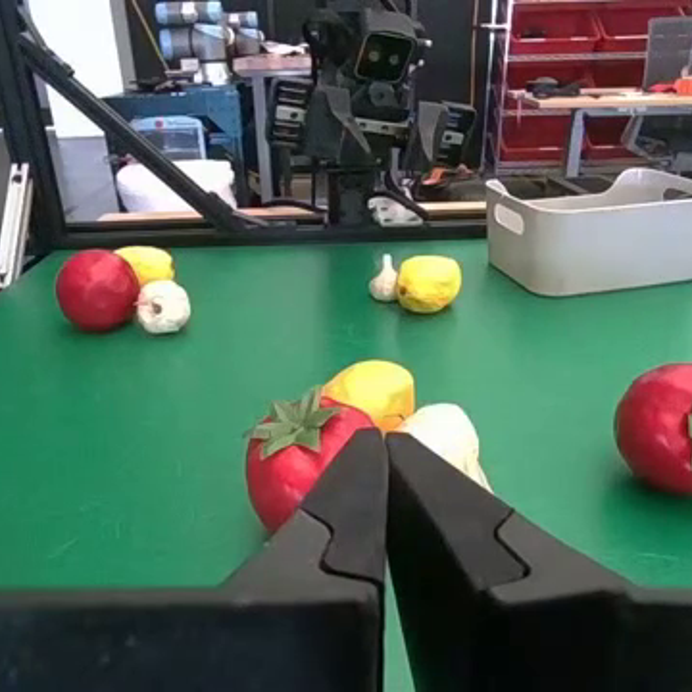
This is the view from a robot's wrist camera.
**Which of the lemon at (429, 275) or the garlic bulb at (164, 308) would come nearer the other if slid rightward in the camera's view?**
The garlic bulb

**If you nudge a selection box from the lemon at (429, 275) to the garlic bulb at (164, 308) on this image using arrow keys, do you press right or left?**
Left

